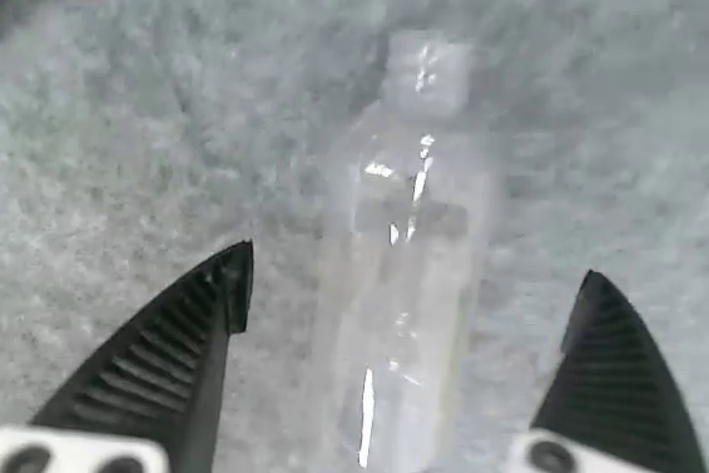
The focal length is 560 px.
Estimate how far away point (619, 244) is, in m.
0.167
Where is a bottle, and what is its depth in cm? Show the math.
Position in the image: (412, 193)
Edges: (321, 247), (482, 261)
Size in pixels = sqrt((482 - 321)**2 + (261 - 247)**2) = 162 px
Actual size ~ 4.8 cm
Distance from the camera = focal length * actual size / size in pixels = 560 * 4.8 / 162 = 16.6 cm
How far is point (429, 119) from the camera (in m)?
0.152
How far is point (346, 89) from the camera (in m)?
0.149
